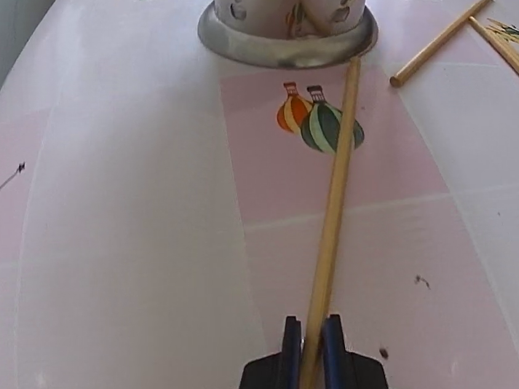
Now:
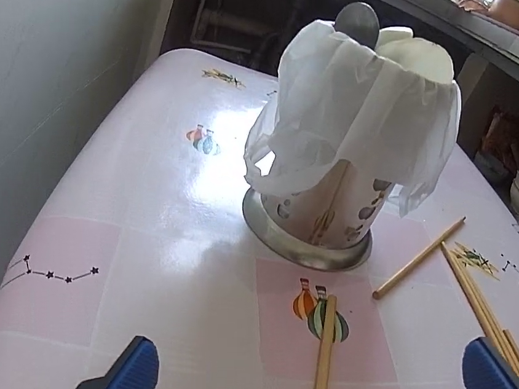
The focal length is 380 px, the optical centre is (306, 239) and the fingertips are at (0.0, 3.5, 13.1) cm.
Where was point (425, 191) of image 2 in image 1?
out of view
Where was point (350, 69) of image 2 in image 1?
out of view
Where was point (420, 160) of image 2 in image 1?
out of view
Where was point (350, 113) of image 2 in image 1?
out of view
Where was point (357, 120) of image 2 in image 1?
out of view
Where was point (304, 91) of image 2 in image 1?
out of view
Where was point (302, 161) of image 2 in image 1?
out of view
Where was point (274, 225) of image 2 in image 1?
[236, 34]
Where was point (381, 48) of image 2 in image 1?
out of view
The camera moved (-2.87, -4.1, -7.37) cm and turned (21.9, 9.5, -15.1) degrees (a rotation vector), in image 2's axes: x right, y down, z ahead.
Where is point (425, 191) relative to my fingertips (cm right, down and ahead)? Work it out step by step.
In image 1: out of view, so can't triangulate
Depth by eye ≈ 26.7 cm
Right of the camera ≈ 8.7 cm
Down from the camera ≈ -3.6 cm
From the fingertips = (right, down, depth) − fingertips = (8.7, -3.6, 26.7) − (0.0, 3.5, 13.1) = (8.7, -7.1, 13.6) cm
Between the fingers? no
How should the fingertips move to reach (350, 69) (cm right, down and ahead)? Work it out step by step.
In image 1: out of view, so can't triangulate
Depth by eye ≈ 20.2 cm
Right of the camera ≈ 2.5 cm
Down from the camera ≈ -9.8 cm
From the fingertips = (right, down, depth) − fingertips = (2.5, -9.8, 20.2) − (0.0, 3.5, 13.1) = (2.5, -13.3, 7.1) cm
Between the fingers? no
